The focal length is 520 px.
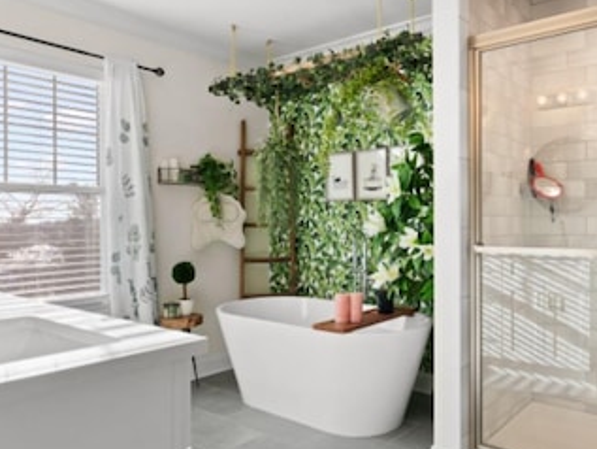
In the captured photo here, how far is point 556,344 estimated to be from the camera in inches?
97.7

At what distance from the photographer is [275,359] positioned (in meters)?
3.20

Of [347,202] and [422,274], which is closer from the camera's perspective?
[422,274]

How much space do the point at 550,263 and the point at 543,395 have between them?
72 centimetres

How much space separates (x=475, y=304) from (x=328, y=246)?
1857 millimetres

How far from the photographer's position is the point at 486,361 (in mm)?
2398

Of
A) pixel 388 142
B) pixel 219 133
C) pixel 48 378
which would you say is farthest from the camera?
pixel 219 133

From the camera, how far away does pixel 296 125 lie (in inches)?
172

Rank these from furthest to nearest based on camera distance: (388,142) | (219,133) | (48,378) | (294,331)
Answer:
(219,133), (388,142), (294,331), (48,378)

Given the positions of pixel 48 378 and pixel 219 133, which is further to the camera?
pixel 219 133

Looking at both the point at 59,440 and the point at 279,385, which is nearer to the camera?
the point at 59,440

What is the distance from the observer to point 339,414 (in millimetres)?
2907

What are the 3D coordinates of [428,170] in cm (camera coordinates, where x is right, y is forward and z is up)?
(81, 311, 33)

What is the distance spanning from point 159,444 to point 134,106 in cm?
307

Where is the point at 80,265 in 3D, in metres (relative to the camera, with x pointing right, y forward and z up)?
(-1.41, 3.67, -0.28)

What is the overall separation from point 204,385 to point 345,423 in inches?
56.8

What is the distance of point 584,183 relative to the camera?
2.50m

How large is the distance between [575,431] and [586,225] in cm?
102

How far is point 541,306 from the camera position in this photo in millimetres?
2425

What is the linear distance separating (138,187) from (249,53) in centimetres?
152

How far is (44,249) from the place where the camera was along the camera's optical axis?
3529 millimetres

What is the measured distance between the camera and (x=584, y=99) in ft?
8.00

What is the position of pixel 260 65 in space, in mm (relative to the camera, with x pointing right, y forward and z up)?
(-288, 4639, 1375)
